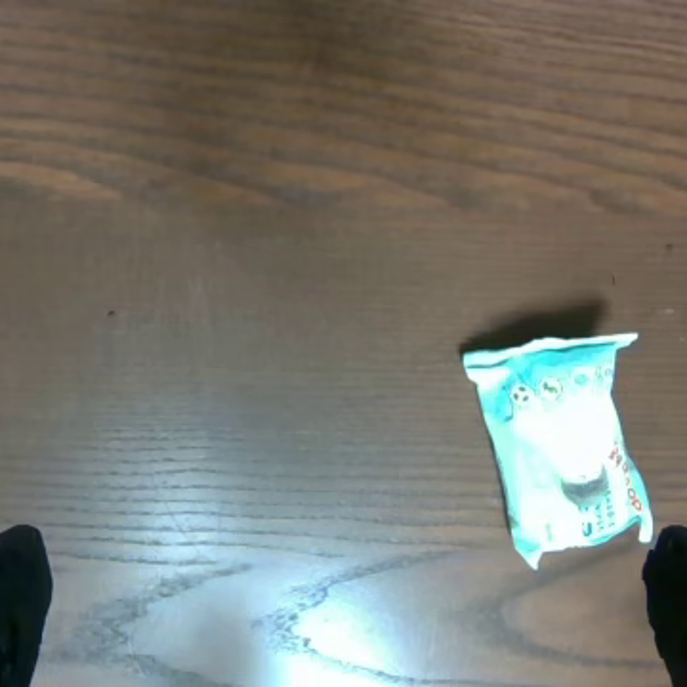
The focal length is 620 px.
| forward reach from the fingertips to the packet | 18.5 centimeters. |
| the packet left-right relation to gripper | Right. |
